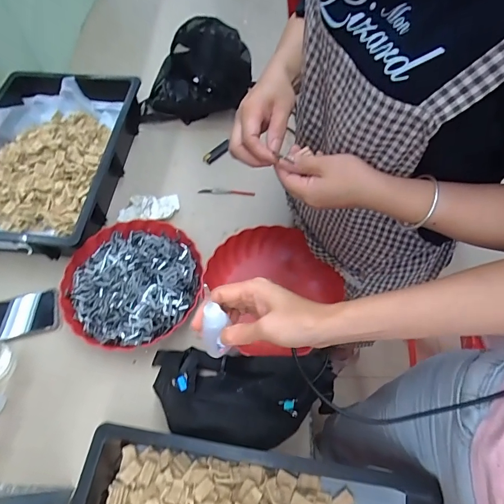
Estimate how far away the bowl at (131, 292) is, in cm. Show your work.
Opposite edges: (60, 284), (203, 283)
Actual size parallel to the image plane ≈ 25.5 cm
Size in the image = √((203 − 60)² + (284 − 283)²) = 143 px
Focal length ≈ 370 px
Distance = focal length × actual size / size in the image = 370 × 25.5 / 143 = 66.0 cm
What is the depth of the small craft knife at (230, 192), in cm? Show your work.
Opposite edges: (198, 190), (255, 193)
Actual size parallel to the image plane ≈ 12.2 cm
Size in the image = √((255 − 198)² + (193 − 190)²) = 57 px
Distance = focal length × actual size / size in the image = 370 × 12.2 / 57 = 79.2 cm
